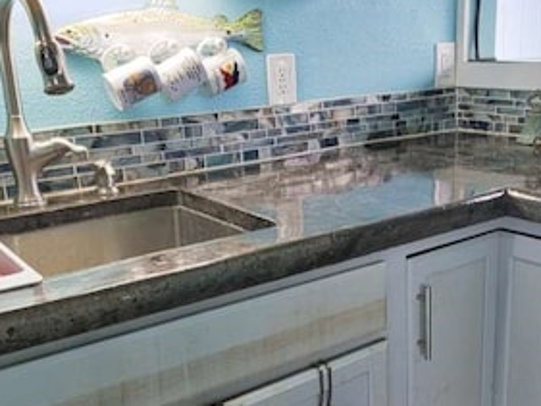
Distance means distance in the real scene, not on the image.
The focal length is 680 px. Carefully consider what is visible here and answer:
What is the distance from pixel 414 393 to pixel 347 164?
24.1 inches

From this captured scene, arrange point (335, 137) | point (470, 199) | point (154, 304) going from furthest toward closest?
1. point (335, 137)
2. point (470, 199)
3. point (154, 304)

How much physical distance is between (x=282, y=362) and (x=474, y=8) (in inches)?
54.7

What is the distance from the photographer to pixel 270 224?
1186 millimetres

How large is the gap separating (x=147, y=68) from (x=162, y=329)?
70 cm

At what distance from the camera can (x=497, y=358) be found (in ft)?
4.67

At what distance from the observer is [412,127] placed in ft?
6.61

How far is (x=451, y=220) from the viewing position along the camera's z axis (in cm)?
124

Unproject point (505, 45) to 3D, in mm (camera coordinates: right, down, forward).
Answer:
(858, -571, 2463)

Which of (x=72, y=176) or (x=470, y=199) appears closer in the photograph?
(x=470, y=199)

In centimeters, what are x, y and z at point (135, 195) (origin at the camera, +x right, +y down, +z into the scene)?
(-28, -1, 148)

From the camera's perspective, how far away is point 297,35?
1.77 m

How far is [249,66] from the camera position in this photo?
67.4 inches

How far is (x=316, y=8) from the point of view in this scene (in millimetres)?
1790

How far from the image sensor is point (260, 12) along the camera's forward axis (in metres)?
1.69

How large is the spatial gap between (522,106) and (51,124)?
1.24 meters

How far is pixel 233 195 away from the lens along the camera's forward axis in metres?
1.42

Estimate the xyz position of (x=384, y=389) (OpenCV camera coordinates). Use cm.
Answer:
(22, 35, 124)

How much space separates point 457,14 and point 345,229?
3.97 feet

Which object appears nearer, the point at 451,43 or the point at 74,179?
the point at 74,179

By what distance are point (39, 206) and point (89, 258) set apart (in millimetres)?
144

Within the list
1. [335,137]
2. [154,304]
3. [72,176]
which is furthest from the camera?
[335,137]

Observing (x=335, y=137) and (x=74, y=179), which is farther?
(x=335, y=137)
